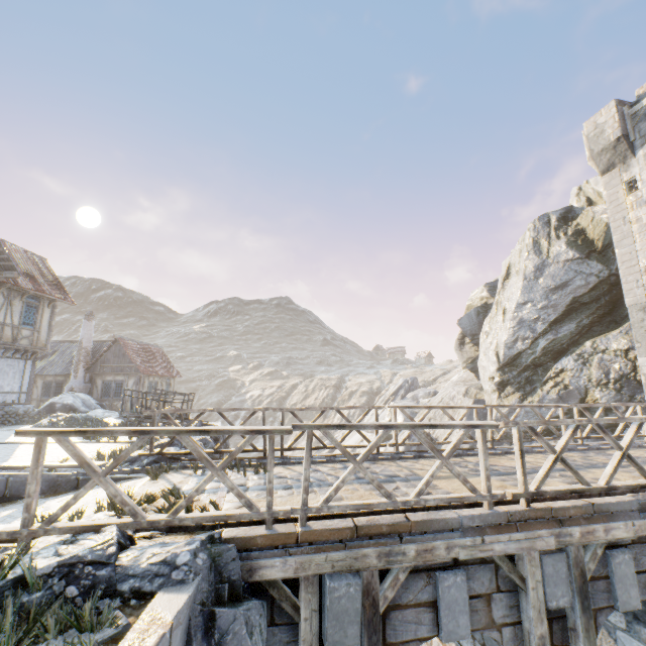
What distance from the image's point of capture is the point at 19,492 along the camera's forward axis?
6695 millimetres

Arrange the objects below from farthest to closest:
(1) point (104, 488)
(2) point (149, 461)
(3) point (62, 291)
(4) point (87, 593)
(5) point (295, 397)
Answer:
(5) point (295, 397)
(3) point (62, 291)
(2) point (149, 461)
(1) point (104, 488)
(4) point (87, 593)

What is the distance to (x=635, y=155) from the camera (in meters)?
14.3

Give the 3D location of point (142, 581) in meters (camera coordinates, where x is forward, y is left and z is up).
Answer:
(2.91, 1.62, -2.33)

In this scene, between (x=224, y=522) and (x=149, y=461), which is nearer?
(x=224, y=522)

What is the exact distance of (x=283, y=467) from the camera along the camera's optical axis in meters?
7.14

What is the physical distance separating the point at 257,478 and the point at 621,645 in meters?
7.10

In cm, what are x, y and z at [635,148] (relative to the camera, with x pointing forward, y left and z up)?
(1431, -1384, 772)

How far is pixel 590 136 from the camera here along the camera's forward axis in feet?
51.8

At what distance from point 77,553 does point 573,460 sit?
9.69 meters

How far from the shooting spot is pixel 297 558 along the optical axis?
374cm

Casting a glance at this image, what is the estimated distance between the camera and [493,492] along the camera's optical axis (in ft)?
14.9

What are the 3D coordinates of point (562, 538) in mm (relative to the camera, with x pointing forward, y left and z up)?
(4461, -3311, -2976)

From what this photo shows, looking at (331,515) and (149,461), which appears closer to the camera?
(331,515)

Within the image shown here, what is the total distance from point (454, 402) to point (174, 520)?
1109 inches

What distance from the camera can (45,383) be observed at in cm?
2620

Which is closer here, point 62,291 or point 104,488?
point 104,488

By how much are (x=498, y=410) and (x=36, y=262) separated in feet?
83.1

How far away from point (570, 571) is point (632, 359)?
15.7 metres

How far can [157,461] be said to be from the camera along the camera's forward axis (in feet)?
24.0

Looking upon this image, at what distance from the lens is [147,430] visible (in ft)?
12.3

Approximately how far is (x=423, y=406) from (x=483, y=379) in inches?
692

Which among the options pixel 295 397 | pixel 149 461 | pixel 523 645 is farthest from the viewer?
pixel 295 397
